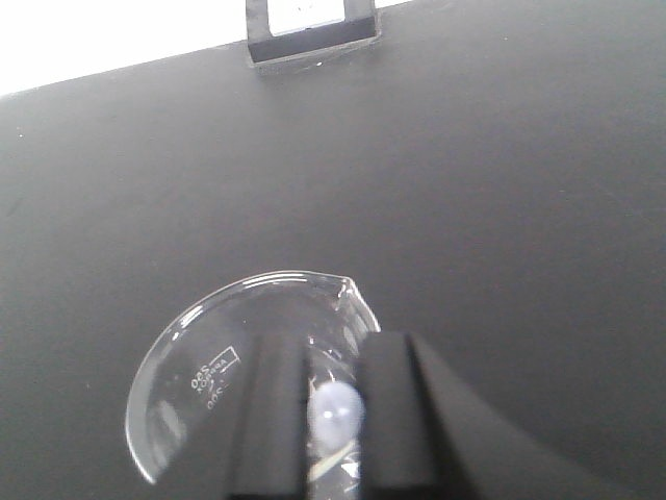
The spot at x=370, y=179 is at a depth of 14 in.
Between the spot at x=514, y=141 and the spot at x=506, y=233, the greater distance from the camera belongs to the spot at x=514, y=141.
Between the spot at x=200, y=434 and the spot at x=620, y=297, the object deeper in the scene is the spot at x=620, y=297.
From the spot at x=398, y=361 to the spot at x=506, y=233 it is 8 in.
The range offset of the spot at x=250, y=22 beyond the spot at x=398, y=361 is 19 in.
